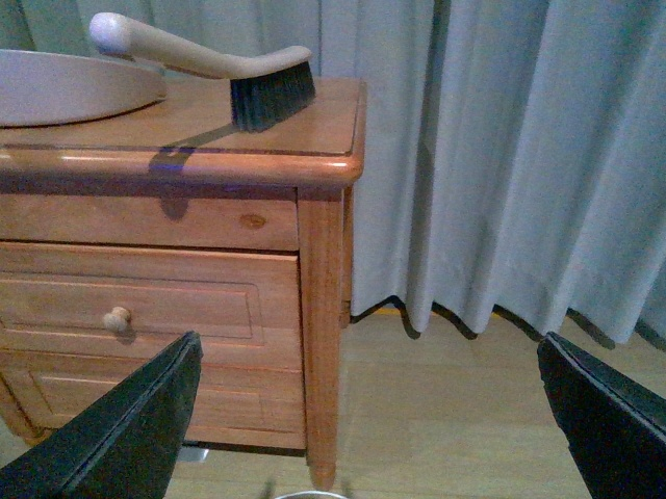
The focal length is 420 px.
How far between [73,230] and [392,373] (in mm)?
643

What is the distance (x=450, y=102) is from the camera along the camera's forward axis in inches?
26.07

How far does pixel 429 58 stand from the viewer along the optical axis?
2.176 ft

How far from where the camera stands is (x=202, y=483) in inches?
23.39

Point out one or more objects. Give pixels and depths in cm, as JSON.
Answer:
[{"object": "wooden floor", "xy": [447, 406], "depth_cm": 76.5}]

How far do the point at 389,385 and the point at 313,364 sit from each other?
41.2 cm

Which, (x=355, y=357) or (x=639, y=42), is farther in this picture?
(x=355, y=357)

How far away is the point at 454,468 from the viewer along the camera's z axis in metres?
0.65

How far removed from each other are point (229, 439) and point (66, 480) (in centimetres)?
54.0

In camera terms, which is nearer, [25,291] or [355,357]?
[25,291]

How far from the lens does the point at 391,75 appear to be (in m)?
0.67

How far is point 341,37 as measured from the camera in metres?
0.65

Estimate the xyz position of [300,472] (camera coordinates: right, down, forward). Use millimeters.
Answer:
(-47, 317, 598)

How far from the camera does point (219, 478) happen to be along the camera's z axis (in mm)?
601

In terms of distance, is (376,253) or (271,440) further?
(376,253)

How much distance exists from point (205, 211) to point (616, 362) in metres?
0.93

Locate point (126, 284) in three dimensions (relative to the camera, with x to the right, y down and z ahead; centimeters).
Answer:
(-20.6, 3.0, 41.2)

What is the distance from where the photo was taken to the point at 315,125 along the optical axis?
398 millimetres
